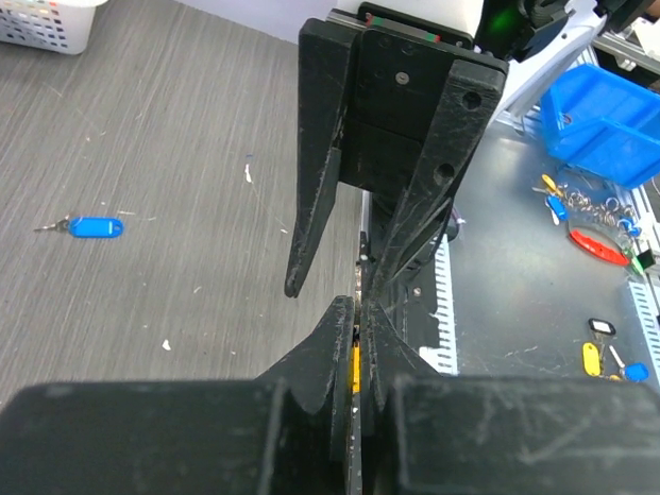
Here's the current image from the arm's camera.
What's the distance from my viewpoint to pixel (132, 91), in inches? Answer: Depth: 23.1 inches.
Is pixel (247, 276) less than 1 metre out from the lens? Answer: Yep
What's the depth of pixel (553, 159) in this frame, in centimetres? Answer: Roughly 80.8 centimetres from the viewpoint.
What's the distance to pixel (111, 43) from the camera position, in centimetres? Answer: The camera is 61.5 centimetres from pixel (111, 43).
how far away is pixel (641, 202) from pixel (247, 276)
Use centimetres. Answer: Around 76.4 centimetres.
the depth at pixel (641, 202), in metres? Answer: Maybe 0.832 metres.
